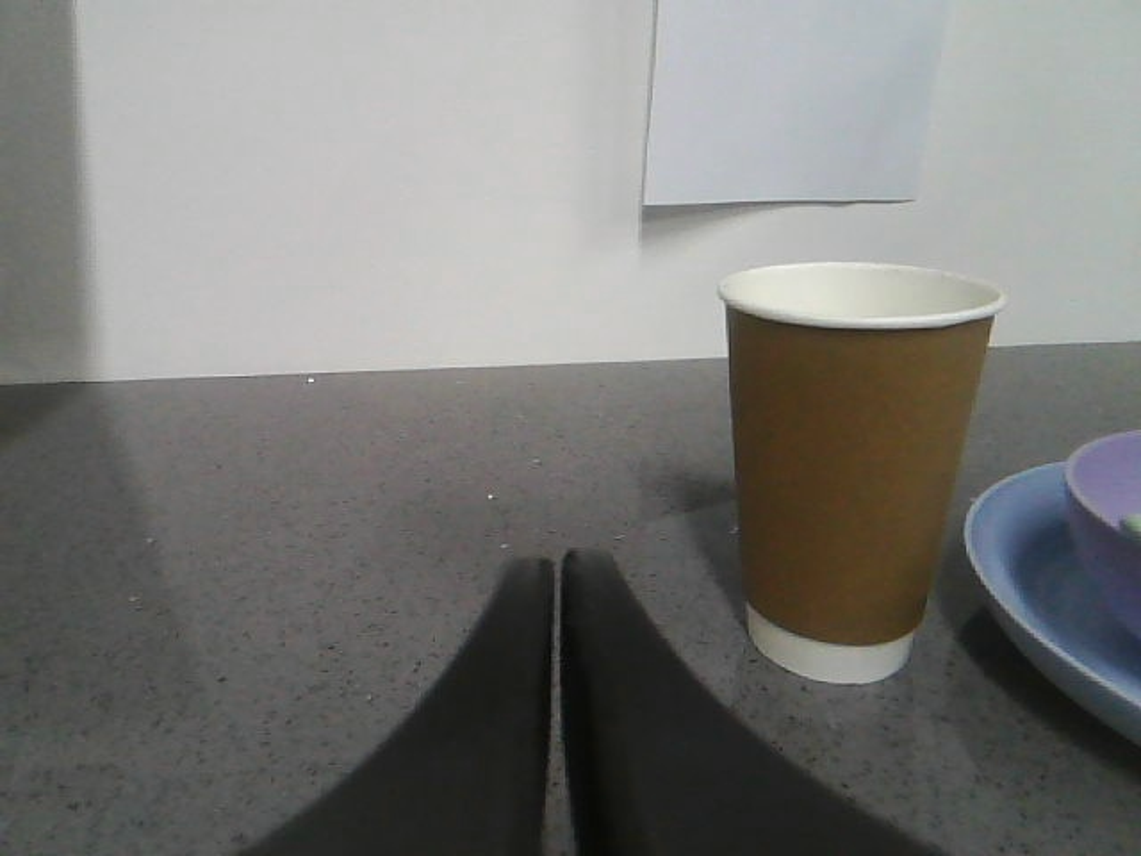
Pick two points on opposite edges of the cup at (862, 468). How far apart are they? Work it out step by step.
True size: about 14.6 cm
Opposite edges: (862, 264), (862, 682)
Size in pixels = 682 - 264 = 418 px
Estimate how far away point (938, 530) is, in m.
0.289
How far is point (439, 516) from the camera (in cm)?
39.5
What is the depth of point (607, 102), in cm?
59.3
